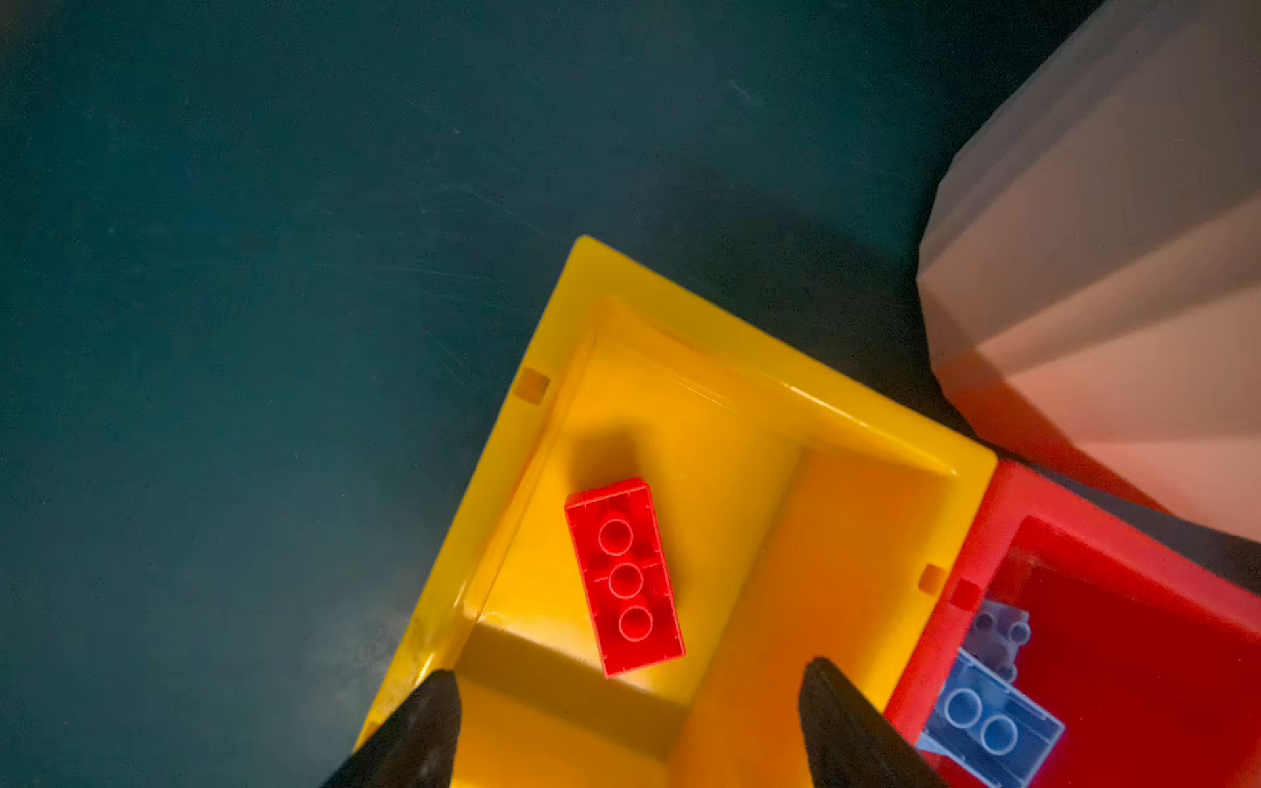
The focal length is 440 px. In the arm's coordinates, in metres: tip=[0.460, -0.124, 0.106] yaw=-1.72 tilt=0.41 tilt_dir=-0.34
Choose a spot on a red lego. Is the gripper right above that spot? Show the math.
Red lego: pixel (611, 515)
Where the gripper would land: (603, 568)
Offset right in the image ≈ 0.003 m
Offset up in the image ≈ 0.018 m
Image right, in the arm's axes = (cos(yaw), sin(yaw)) = (cos(-1.72), sin(-1.72)) = (-0.149, -0.989)
Image up, in the arm's axes = (-sin(yaw), cos(yaw)) = (0.989, -0.149)
Move = offset right × image right + offset up × image up = 0.003 × (-0.149, -0.989) + 0.018 × (0.989, -0.149) = (0.017, -0.006) m
Goal = tip + move = (0.460, -0.124) + (0.017, -0.006) = (0.477, -0.130) m
Distance to move = √(0.017² + (-0.006)²) = 0.018 m
Lined up (within 0.02 m)? 0.018 < 0.02, so yes
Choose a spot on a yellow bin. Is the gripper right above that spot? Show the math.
Yellow bin: pixel (816, 494)
Where the gripper would land: (603, 568)
Offset right in the image ≈ 0.081 m
Offset up in the image ≈ 0.022 m
Image right, in the arm's axes = (cos(yaw), sin(yaw)) = (cos(-1.72), sin(-1.72)) = (-0.149, -0.989)
Image up, in the arm's axes = (-sin(yaw), cos(yaw)) = (0.989, -0.149)
Move = offset right × image right + offset up × image up = 0.081 × (-0.149, -0.989) + 0.022 × (0.989, -0.149) = (0.010, -0.083) m
Goal = tip + move = (0.460, -0.124) + (0.010, -0.083) = (0.470, -0.207) m
Distance to move = √(0.010² + (-0.083)²) = 0.084 m
Lined up (within 0.02 m)? 0.084 ≥ 0.02, so no
